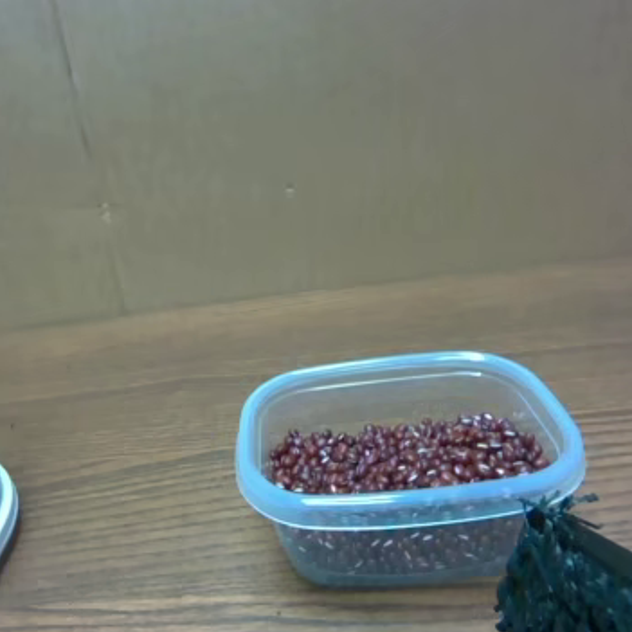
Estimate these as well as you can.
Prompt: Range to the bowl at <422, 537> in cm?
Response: About 25.9 cm from the camera.

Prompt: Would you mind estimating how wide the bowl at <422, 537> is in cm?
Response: Around 15.1 cm across.

